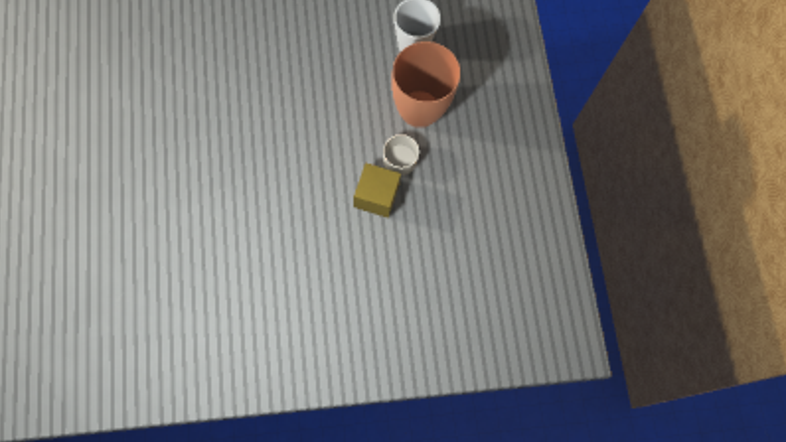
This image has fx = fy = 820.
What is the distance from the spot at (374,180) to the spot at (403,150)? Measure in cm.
around 9.0 centimetres
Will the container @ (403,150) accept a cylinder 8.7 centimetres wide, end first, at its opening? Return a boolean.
false
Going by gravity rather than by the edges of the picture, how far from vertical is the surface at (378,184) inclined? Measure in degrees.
around 90 degrees
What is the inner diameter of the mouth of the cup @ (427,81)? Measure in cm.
around 8.6 centimetres
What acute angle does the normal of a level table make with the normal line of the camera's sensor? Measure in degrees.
around 17 degrees
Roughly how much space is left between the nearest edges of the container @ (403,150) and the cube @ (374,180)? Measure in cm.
around 1.2 centimetres
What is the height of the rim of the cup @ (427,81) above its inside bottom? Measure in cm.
around 11.7 centimetres
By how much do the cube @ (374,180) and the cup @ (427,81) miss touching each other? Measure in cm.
around 8.0 centimetres
